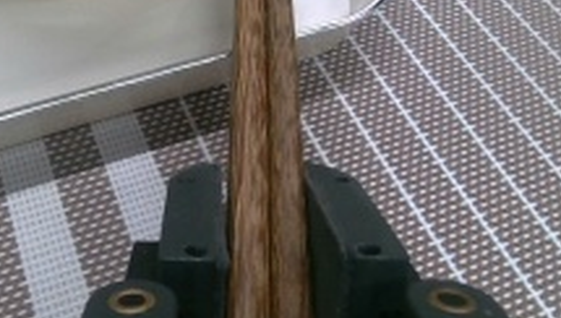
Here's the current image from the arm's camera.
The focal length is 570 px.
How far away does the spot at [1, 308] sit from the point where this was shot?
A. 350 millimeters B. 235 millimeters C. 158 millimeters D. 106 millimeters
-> D
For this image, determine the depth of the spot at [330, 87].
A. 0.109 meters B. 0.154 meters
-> B
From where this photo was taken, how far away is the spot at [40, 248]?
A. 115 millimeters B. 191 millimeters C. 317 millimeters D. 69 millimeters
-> A
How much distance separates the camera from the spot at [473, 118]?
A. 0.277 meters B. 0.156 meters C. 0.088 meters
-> B
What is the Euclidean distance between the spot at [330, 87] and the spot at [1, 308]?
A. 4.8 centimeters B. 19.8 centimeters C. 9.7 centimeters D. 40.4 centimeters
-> C
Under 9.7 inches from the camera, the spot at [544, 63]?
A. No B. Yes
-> B
